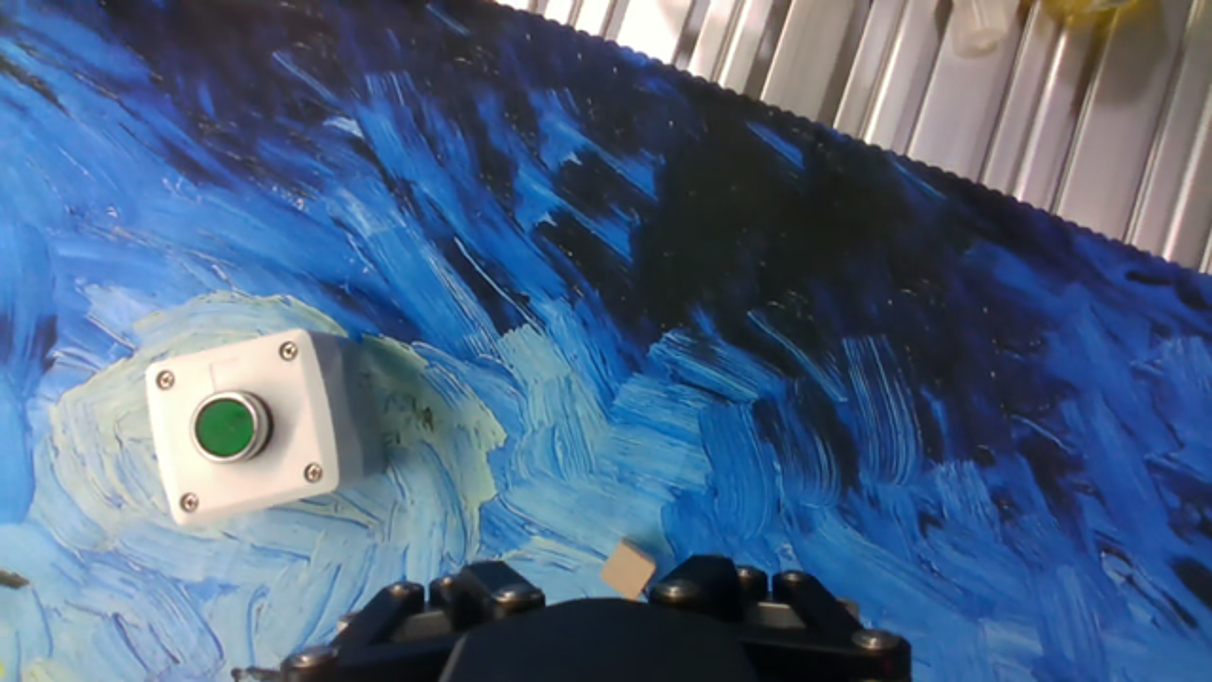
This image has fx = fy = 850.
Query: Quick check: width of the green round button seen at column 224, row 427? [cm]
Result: Best guess: 2.2 cm.
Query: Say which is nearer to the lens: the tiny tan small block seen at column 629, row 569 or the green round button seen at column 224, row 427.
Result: Should be the green round button.
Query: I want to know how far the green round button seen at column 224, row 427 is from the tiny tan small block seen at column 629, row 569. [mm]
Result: About 184 mm, straight-line.
